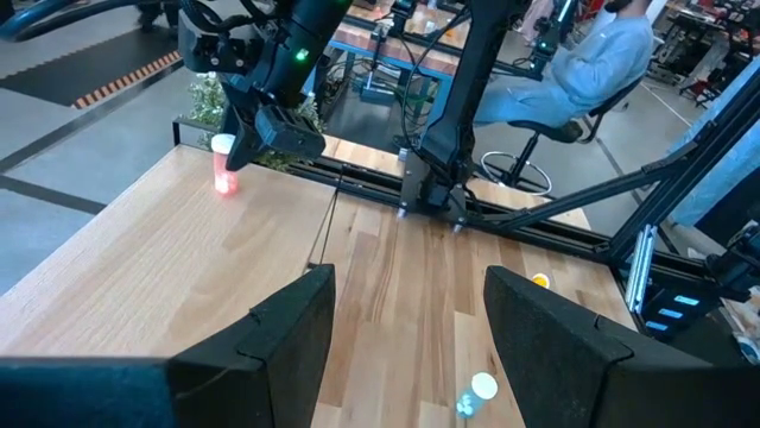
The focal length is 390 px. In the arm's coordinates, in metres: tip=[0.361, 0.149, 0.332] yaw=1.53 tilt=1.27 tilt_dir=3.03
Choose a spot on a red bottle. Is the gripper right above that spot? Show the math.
Red bottle: at (222, 161)
Where the gripper would land: below the picture
Offset right in the picture ≈ -0.145 m
Offset up in the picture ≈ 0.267 m
Picture right, in the arm's axes = (cos(yaw), sin(yaw)) = (cos(1.53), sin(1.53)) = (0.041, 0.999)
Picture up, in the arm's axes = (-sin(yaw), cos(yaw)) = (-0.999, 0.041)
Move = offset right × picture right + offset up × picture up = -0.145 × (0.041, 0.999) + 0.267 × (-0.999, 0.041) = (-0.273, -0.134) m
New position = tip + move = (0.361, 0.149) + (-0.273, -0.134) = (0.088, 0.015) m
Length of the move = √((-0.273)² + (-0.134)²) = 0.304 m
Lined up (within 0.02 m)? 0.304 ≥ 0.02, so no
